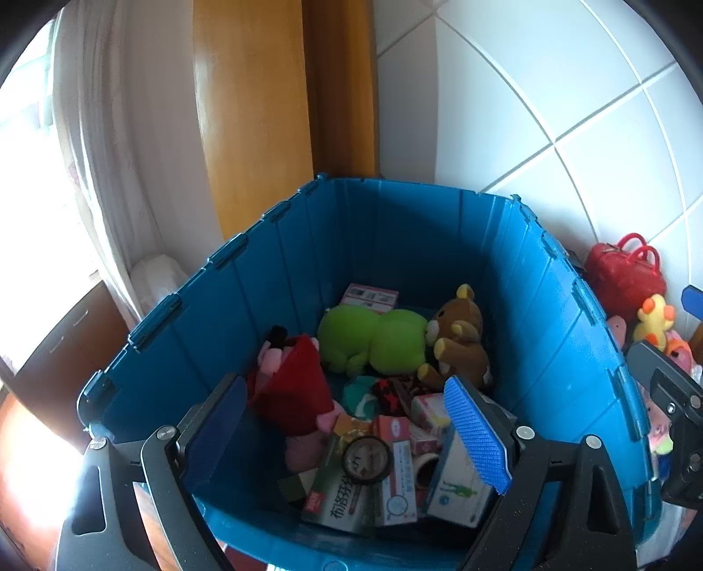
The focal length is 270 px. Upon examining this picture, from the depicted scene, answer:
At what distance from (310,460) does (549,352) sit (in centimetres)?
31.4

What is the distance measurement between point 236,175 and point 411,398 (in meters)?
0.605

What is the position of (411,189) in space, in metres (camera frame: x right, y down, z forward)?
(0.127, -0.217, 0.486)

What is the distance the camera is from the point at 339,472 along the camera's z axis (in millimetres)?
258

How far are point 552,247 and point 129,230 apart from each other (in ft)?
4.391

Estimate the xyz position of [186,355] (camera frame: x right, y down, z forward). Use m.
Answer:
(-0.145, 0.050, 0.212)

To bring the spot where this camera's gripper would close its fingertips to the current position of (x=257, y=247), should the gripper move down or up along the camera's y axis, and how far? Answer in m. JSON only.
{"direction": "up", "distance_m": 0.098}

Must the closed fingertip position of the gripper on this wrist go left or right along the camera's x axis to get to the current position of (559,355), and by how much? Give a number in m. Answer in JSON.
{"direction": "right", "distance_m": 0.220}

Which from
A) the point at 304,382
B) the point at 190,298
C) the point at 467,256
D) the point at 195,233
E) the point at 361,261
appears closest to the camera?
the point at 190,298

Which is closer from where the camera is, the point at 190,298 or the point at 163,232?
the point at 190,298

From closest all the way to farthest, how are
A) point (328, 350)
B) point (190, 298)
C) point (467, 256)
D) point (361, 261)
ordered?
point (190, 298), point (328, 350), point (467, 256), point (361, 261)

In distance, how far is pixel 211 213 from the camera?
889 millimetres

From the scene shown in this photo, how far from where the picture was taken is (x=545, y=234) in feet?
0.945

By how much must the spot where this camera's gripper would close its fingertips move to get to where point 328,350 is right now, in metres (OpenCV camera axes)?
(-0.031, 0.054, 0.349)

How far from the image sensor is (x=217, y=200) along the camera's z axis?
62.2 centimetres

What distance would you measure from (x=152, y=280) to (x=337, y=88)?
0.914 meters

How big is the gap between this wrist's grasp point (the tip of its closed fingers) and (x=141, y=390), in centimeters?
16.9

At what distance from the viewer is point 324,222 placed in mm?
496

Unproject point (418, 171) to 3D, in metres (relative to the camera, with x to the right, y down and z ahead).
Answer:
(0.172, -0.309, 0.582)

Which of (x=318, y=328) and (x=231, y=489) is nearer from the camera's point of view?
(x=231, y=489)

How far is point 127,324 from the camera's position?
915 millimetres

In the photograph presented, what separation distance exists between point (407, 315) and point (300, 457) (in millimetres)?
294

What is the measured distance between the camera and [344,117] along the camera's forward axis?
46.0 centimetres

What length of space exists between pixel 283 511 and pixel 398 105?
0.782m

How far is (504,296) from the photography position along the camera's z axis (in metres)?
0.408

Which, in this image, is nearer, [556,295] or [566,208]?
[556,295]

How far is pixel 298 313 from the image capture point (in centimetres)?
43.2
